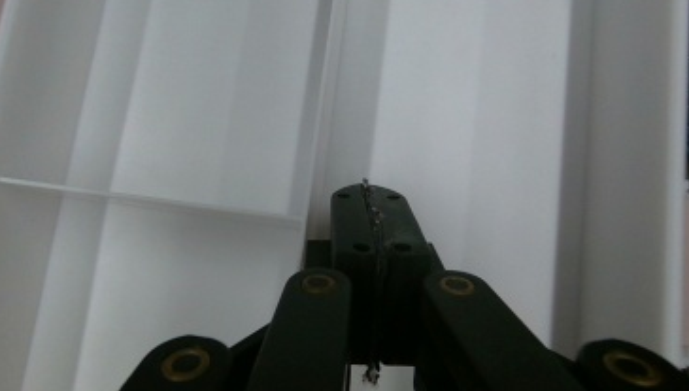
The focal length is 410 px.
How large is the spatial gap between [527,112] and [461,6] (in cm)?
5.0

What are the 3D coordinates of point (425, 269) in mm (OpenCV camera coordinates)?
(16, 14, 80)

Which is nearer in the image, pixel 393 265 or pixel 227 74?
pixel 393 265

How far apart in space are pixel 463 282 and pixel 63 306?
0.495ft

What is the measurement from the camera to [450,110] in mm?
162

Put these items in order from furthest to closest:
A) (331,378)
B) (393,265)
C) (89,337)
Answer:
(89,337) > (393,265) > (331,378)

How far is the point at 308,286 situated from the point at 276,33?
4.93 inches

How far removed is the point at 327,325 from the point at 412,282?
2.5 cm

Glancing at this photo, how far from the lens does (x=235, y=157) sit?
15.9 centimetres

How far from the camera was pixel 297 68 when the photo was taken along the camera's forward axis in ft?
0.535

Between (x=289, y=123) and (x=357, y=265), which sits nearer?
(x=357, y=265)

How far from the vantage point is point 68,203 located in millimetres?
154

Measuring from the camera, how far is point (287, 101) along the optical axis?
16.2 cm

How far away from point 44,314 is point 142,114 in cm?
8.5

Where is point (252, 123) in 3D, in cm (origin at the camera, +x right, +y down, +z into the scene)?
(-3.7, -2.8, 16.1)

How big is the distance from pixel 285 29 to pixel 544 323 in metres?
0.151

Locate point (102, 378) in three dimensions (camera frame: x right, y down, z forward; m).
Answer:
(-0.090, 0.068, 0.148)

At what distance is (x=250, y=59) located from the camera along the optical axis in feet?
0.536

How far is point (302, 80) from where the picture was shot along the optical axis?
163 mm

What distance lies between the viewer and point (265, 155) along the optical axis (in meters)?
0.159

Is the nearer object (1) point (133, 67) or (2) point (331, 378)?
(2) point (331, 378)

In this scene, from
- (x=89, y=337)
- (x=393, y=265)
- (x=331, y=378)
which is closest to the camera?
(x=331, y=378)

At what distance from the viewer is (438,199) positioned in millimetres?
158
